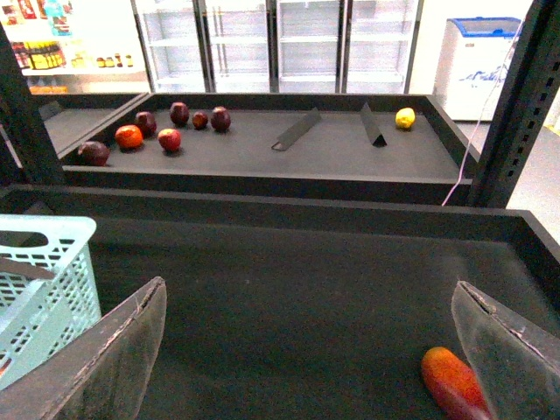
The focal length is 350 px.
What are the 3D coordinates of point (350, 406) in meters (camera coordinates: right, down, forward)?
(0.092, 0.251, 0.452)

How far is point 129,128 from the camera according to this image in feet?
3.66

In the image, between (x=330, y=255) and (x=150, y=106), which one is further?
(x=150, y=106)

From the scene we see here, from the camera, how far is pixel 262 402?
1.506 ft

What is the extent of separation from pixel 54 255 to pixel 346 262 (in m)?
0.49

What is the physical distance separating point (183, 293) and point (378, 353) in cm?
34.2

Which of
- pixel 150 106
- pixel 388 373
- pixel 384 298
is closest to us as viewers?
pixel 388 373

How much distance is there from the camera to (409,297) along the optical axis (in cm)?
60.5

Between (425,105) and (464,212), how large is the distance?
0.77 meters

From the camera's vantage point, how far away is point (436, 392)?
0.44 metres

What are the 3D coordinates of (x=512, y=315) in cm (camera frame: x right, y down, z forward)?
(5.5, 2.4, 8.2)

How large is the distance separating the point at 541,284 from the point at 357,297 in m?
0.33

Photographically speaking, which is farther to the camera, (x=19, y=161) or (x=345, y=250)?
(x=19, y=161)

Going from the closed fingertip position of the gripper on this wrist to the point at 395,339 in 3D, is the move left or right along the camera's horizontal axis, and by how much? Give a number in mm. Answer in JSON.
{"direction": "right", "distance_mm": 170}

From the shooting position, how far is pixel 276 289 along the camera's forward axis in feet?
2.05

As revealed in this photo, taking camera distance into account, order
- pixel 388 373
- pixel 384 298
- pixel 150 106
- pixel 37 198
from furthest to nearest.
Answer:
1. pixel 150 106
2. pixel 37 198
3. pixel 384 298
4. pixel 388 373

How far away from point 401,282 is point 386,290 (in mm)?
37

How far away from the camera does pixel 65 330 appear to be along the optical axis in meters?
0.47

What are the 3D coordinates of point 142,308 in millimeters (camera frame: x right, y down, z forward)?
(-33, 22, 82)

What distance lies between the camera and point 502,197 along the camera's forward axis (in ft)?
2.31

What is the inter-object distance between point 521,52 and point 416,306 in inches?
18.31

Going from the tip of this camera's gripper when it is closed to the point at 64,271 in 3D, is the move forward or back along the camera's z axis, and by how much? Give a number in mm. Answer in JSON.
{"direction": "forward", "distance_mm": 326}

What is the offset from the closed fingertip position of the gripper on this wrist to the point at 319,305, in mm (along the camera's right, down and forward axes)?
(60, 134, 494)

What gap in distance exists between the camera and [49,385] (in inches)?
2.39

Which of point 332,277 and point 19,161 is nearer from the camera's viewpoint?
point 332,277

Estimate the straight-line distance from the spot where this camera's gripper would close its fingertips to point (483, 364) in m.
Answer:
0.05

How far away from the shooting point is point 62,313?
0.45 metres
